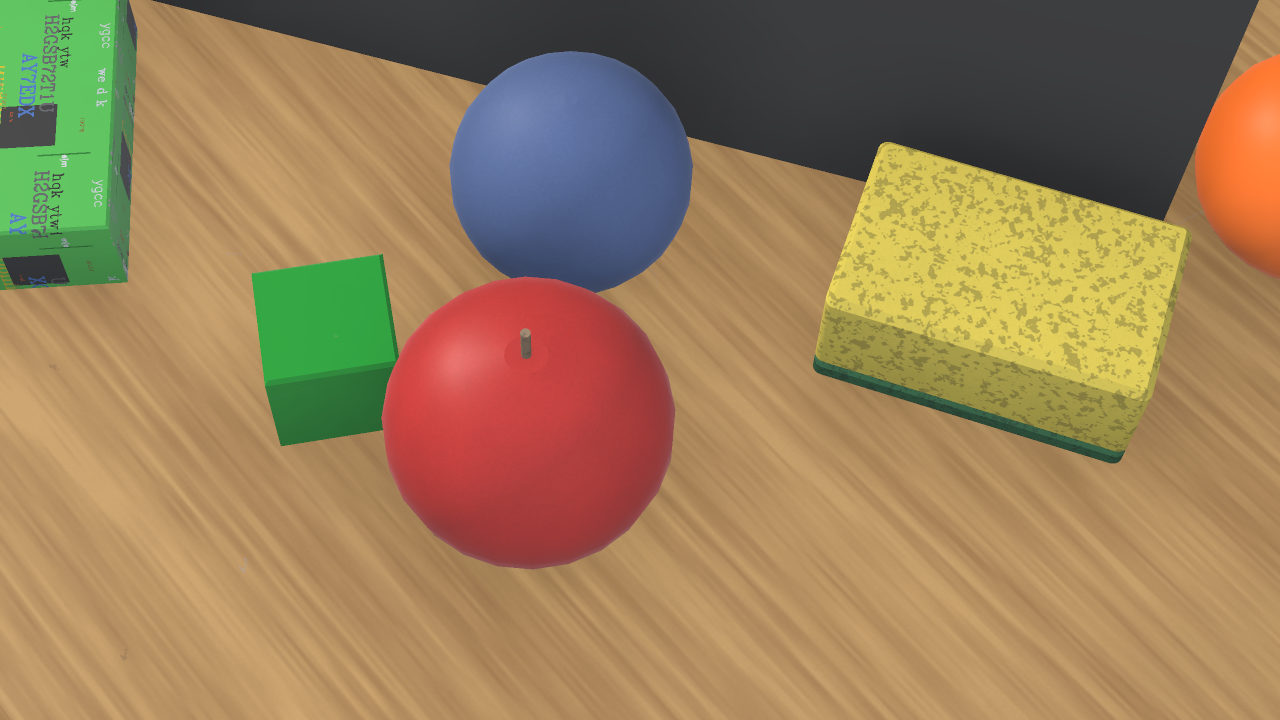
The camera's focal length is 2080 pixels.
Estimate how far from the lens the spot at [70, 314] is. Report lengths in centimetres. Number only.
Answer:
58.4
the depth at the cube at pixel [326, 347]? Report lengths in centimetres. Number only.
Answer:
54.1
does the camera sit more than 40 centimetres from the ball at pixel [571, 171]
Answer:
Yes
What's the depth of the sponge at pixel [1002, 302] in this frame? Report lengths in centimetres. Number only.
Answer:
54.9
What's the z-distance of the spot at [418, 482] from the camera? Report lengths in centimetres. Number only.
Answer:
50.9
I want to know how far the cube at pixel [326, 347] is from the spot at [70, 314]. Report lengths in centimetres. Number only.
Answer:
9.0
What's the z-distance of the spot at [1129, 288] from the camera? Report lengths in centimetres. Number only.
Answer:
55.2
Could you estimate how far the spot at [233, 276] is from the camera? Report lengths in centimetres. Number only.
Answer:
59.2
